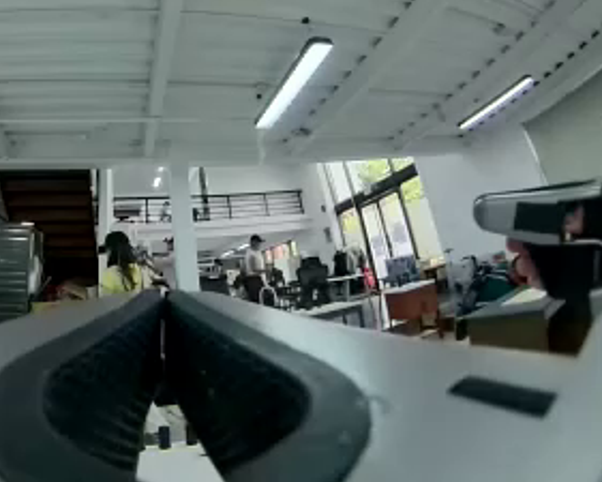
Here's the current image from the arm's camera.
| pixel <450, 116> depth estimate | 473.3 cm. |
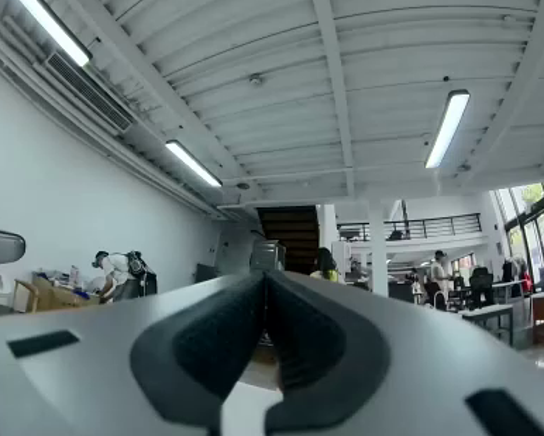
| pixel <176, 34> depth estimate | 126.6 cm. |
